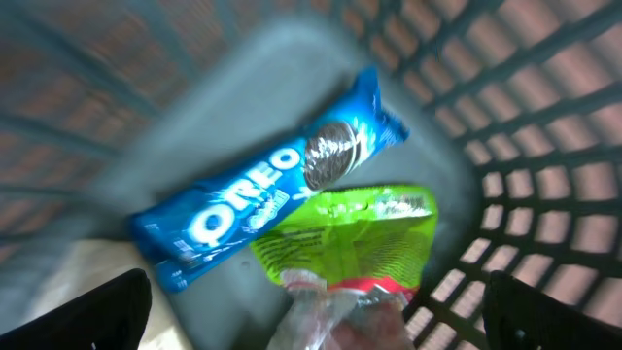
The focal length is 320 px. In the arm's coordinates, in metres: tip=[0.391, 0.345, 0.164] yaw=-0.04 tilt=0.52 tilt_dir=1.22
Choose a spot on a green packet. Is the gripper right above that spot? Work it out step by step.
Green packet: at (355, 238)
Going straight down, the gripper lands at: (277, 229)
Gap right in the picture ≈ 0.054 m
Gap up in the picture ≈ -0.006 m
Picture right, in the arm's axes = (cos(yaw), sin(yaw)) = (cos(-0.04), sin(-0.04)) = (0.999, -0.040)
Picture up, in the arm's axes = (-sin(yaw), cos(yaw)) = (0.040, 0.999)
Move = gap right × picture right + gap up × picture up = 0.054 × (0.999, -0.040) + (-0.006) × (0.040, 0.999) = (0.054, -0.008) m
Target = tip + move = (0.391, 0.345) + (0.054, -0.008) = (0.445, 0.337) m
Distance to move = √(0.054² + (-0.008)²) = 0.055 m
Lined up (within 0.02 m)? 0.055 ≥ 0.02, so no
